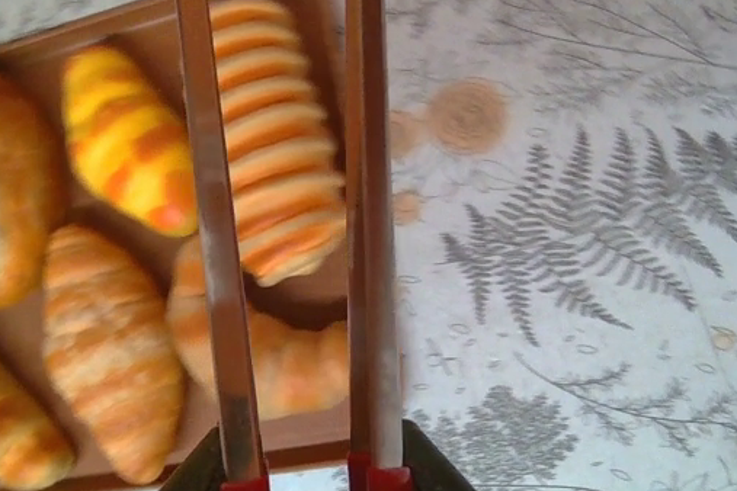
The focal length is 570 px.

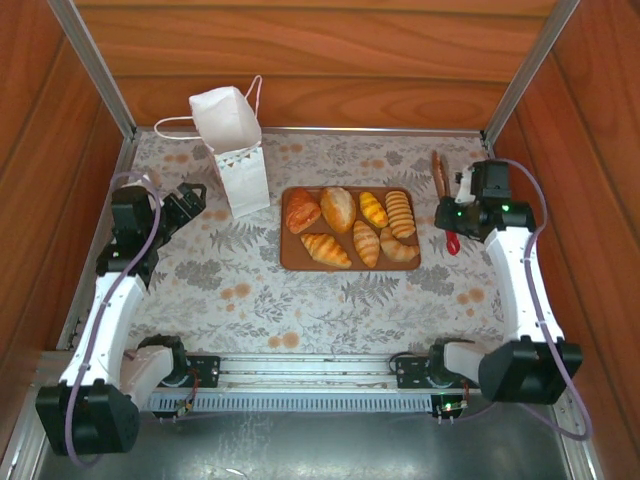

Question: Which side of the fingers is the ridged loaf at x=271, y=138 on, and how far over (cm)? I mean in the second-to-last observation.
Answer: 1.7cm left.

